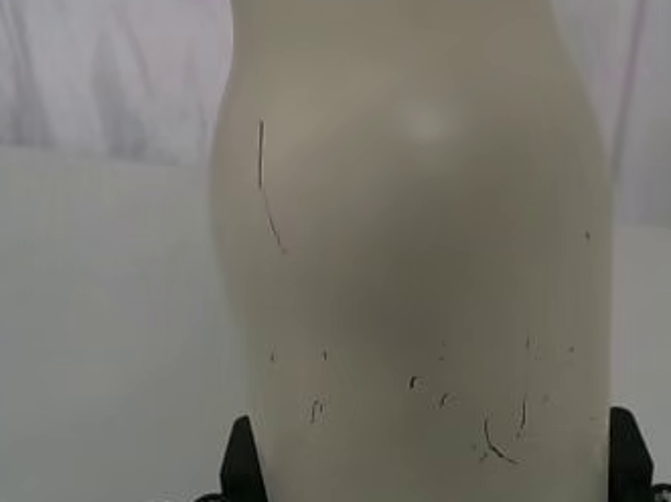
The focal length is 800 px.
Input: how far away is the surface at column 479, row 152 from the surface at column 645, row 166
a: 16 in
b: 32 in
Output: a
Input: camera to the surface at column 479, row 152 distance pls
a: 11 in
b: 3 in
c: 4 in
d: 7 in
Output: c
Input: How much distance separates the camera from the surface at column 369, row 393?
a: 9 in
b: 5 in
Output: b
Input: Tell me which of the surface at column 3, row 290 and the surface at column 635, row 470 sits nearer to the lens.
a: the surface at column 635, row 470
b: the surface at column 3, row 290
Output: a
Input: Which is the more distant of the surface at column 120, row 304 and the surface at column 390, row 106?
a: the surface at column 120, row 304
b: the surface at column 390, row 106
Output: a
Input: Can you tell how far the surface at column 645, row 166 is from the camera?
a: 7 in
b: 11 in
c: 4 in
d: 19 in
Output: d
